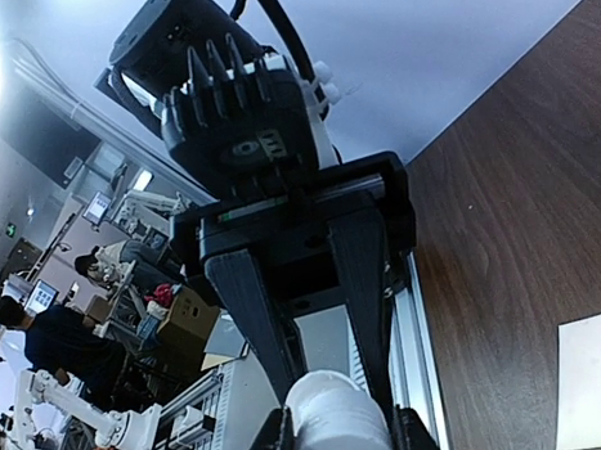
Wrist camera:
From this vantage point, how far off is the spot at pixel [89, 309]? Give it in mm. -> 3369mm from the camera.
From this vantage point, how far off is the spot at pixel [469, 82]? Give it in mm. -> 668mm from the camera.
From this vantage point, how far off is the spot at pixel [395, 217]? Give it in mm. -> 181mm from the camera.
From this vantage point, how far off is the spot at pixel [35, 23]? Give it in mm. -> 644mm from the camera.
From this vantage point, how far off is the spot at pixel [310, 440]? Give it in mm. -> 81mm from the camera.
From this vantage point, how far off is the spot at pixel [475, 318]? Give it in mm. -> 424mm from the camera.
